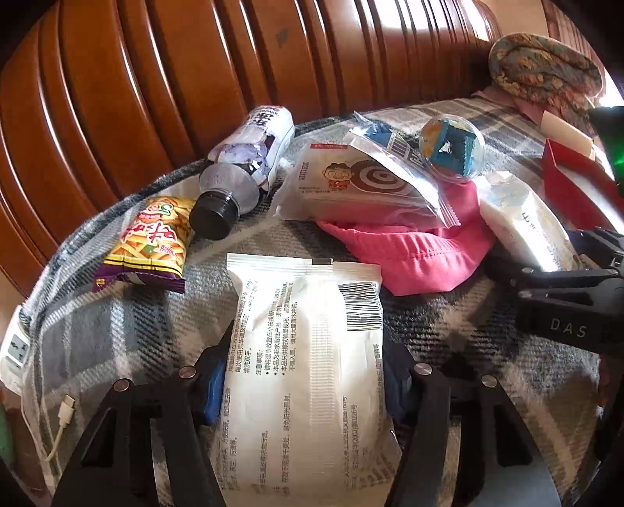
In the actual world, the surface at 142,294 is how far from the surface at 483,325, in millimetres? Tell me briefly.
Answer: Taking depth into account, the surface at 142,294 and the surface at 483,325 are 220 millimetres apart.
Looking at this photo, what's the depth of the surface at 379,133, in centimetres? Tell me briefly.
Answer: Along the camera's viewing axis, the surface at 379,133 is 16.6 centimetres out.
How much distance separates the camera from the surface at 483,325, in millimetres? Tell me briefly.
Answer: Relative to the camera, the surface at 483,325 sits at a depth of 120 millimetres.
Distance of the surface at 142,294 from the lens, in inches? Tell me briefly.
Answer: The surface at 142,294 has a depth from the camera of 6.1 inches.
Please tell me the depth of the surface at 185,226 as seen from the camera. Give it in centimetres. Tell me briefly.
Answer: Along the camera's viewing axis, the surface at 185,226 is 17.2 centimetres out.
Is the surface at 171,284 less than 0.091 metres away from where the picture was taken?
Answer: no
